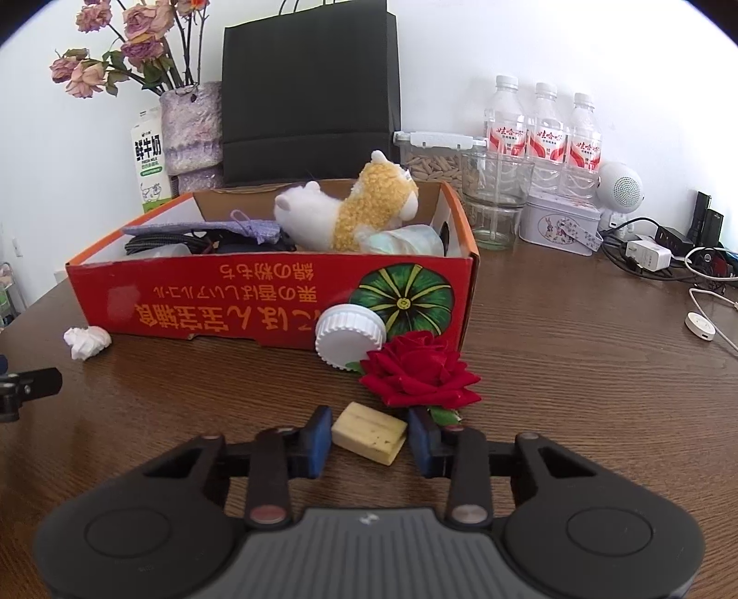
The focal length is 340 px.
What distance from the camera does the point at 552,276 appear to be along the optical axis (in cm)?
31.9

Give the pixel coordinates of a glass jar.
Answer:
[495,202]

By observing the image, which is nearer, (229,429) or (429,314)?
(229,429)

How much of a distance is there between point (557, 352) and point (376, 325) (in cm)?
13.4

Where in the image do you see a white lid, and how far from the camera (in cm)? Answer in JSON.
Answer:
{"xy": [348, 333], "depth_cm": 18.3}

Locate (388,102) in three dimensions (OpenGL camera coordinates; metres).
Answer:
(0.021, 0.281, -0.350)

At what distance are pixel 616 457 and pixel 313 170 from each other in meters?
0.46

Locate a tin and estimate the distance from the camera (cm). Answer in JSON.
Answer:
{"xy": [556, 219], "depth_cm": 36.9}

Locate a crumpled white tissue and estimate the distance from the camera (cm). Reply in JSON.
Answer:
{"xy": [87, 340], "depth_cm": 20.5}

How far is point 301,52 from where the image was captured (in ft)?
1.10

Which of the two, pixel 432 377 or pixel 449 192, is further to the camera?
pixel 449 192

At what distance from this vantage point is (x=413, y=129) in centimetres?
46.6

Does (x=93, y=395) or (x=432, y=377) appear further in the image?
(x=93, y=395)

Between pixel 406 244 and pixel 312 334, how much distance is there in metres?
0.09

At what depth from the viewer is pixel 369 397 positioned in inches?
7.45

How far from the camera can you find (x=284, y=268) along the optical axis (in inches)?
7.29

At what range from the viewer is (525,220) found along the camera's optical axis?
0.39m

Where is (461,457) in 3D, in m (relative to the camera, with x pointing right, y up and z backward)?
(0.022, -0.031, -0.079)

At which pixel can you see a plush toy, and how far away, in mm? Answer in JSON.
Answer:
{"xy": [355, 211], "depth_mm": 283}

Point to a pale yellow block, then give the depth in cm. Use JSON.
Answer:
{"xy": [369, 430], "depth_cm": 14.2}

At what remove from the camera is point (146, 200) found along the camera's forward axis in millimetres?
509

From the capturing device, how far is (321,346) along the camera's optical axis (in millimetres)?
193

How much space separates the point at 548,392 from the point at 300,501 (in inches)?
6.05
